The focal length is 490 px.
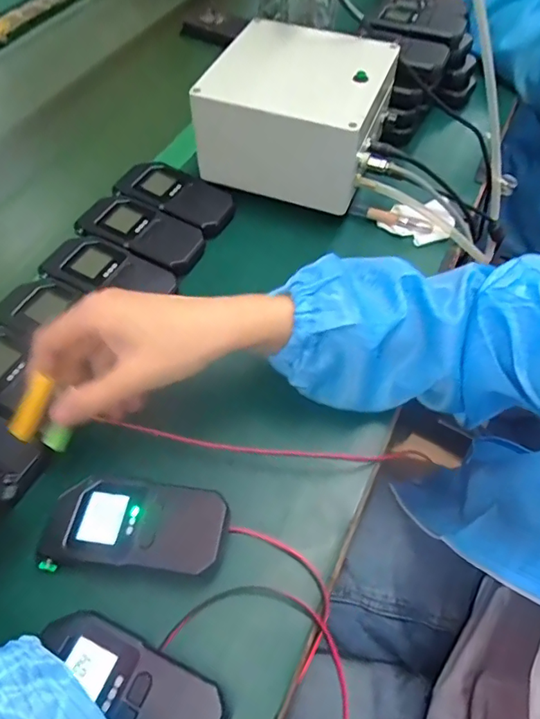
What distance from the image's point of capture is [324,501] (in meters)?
0.349

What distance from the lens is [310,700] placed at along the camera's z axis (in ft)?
1.388

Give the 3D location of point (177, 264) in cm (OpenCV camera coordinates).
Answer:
(-8.5, -8.8, 44.8)

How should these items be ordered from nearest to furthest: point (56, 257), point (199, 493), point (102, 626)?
point (102, 626)
point (199, 493)
point (56, 257)

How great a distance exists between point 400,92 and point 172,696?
56.8 centimetres

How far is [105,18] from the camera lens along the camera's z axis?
76.7 cm

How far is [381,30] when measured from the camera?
1.801 feet

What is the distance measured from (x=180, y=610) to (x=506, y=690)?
0.231 meters

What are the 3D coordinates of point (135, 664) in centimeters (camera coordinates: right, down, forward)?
(-7.5, 16.9, 27.1)

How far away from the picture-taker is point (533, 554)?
0.951 feet

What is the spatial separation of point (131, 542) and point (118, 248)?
265mm

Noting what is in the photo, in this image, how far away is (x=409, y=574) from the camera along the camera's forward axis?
1.461 ft

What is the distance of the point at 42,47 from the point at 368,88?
627mm

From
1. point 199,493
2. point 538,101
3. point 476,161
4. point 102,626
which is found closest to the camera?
point 102,626

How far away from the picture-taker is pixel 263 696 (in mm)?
303

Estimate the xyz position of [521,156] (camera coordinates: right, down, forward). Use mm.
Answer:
(378, -305, 735)

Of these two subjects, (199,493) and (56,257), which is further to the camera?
(56,257)

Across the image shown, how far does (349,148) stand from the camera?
41.9 centimetres

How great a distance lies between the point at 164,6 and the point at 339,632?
0.908m

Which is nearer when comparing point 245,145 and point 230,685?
point 230,685

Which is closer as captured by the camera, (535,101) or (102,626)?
(102,626)

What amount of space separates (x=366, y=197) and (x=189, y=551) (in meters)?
0.367

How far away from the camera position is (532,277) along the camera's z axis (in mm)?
320
